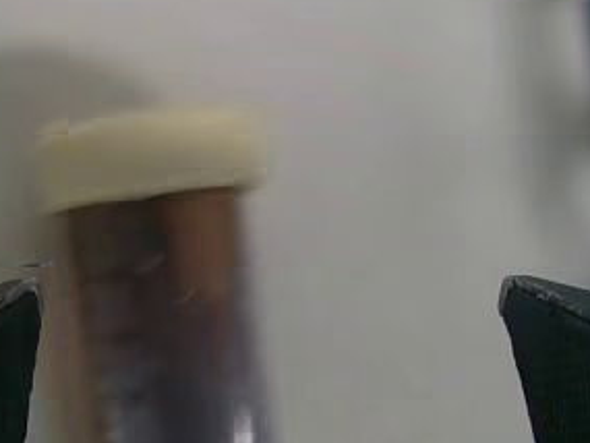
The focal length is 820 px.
### How far away from the viewer does point (x=241, y=278) sit? Roughly is fine. Reply in plain English.
Point (x=241, y=278) lies at roughly 0.13m from the camera.

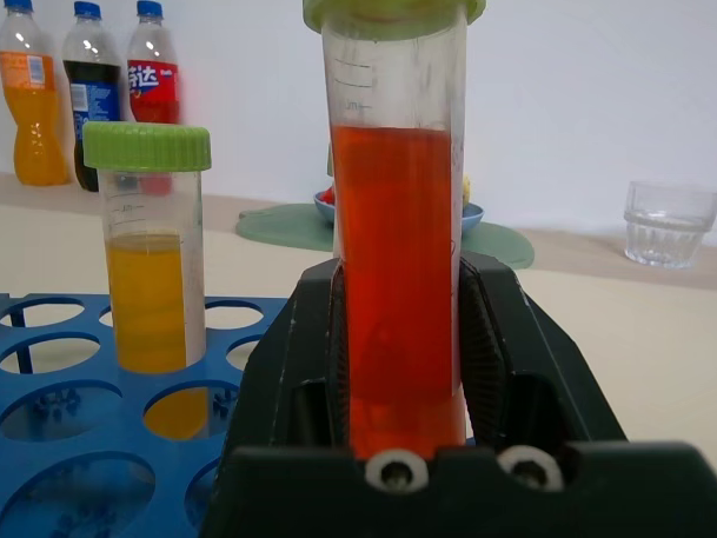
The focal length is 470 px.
### How far away from the viewer does point (x=284, y=329) sit? Roughly is fine. Reply in plain English.
Point (x=284, y=329) lies at roughly 0.08m from the camera.

